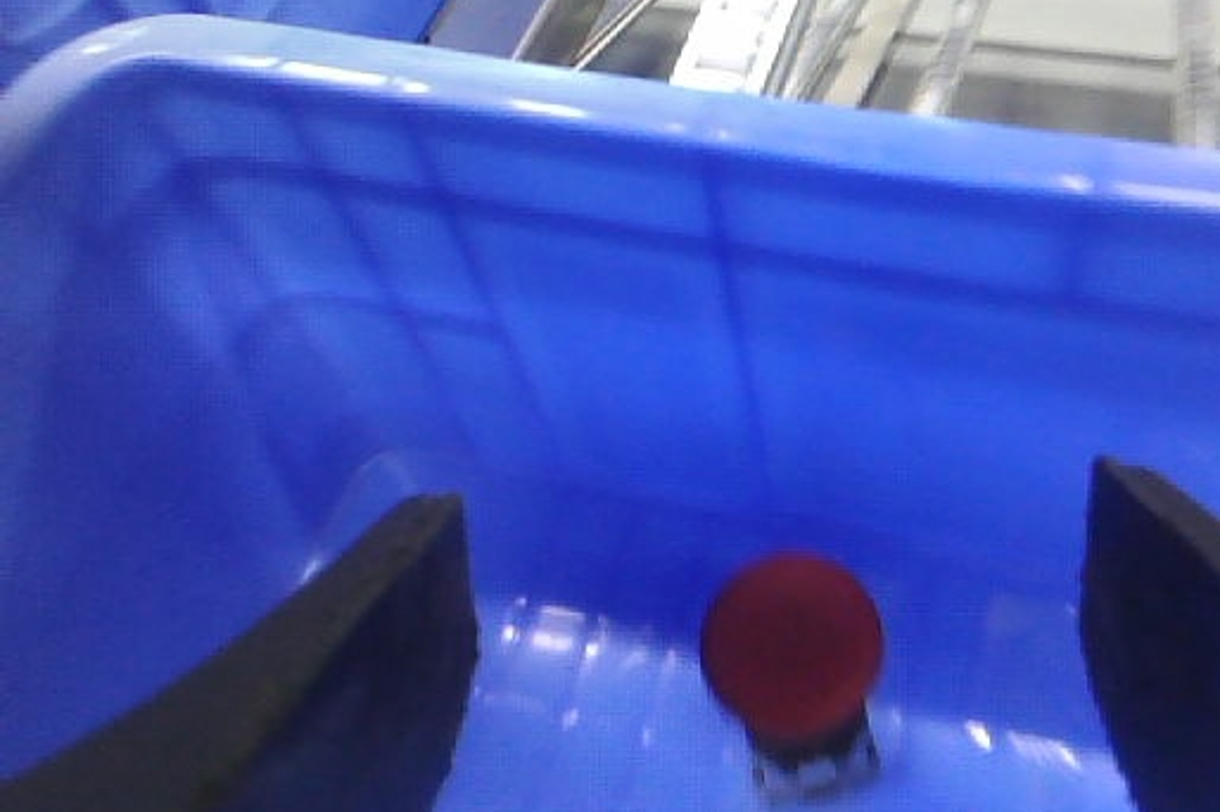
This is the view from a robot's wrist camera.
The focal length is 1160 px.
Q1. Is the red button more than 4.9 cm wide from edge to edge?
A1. No

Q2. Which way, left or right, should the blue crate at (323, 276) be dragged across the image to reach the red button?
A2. Right

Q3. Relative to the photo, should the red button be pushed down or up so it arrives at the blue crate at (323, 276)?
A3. Up

